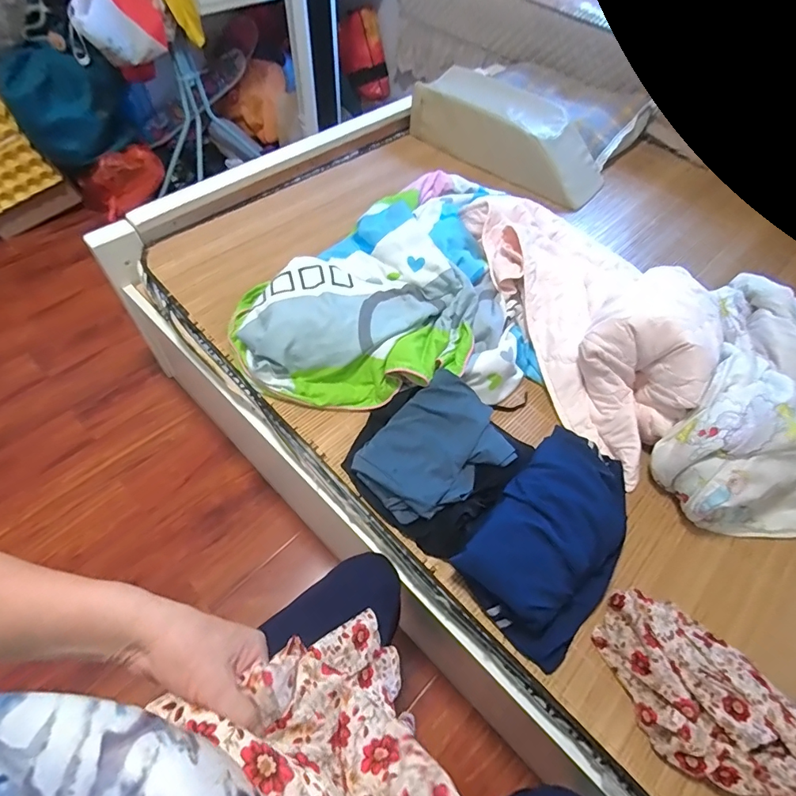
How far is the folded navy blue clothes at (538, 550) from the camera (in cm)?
69.7
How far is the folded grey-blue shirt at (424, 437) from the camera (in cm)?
77.3
